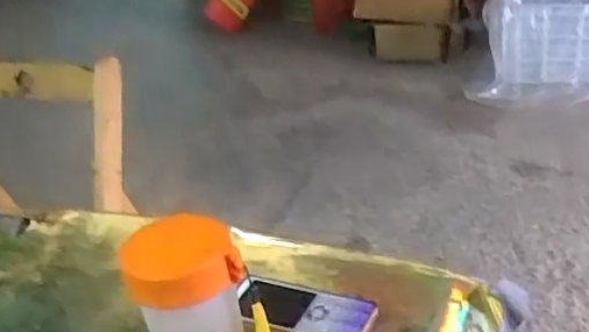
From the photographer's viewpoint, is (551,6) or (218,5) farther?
(218,5)

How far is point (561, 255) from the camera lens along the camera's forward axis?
4.634 feet

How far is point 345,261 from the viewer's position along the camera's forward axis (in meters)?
0.619

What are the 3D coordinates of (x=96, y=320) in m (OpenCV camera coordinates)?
(-0.166, 0.131, 0.604)

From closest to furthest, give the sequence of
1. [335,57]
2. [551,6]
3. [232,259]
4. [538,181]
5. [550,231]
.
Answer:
[232,259] < [550,231] < [538,181] < [551,6] < [335,57]

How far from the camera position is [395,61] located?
2466mm

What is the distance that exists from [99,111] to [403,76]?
1.464 metres

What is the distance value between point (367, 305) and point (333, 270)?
2.87 inches

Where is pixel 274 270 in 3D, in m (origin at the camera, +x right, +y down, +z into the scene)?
(-0.018, 0.096, 0.639)

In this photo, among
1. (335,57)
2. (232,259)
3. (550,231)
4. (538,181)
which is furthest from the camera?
(335,57)

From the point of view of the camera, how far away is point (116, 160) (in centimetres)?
119.0

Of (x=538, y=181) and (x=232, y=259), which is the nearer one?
(x=232, y=259)

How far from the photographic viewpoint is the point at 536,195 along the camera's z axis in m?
1.617

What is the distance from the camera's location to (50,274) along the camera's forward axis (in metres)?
0.674

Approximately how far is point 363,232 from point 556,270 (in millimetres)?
461

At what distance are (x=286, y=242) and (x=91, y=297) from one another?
6.93 inches

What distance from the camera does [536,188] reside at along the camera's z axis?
163.7cm

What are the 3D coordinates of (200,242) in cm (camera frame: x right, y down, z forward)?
(-5.9, 5.0, 45.5)

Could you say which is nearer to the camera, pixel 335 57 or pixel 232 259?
pixel 232 259

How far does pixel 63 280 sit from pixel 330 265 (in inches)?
9.69

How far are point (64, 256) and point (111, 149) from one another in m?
0.527

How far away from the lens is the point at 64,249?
27.77 inches

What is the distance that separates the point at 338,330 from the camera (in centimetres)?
53.5
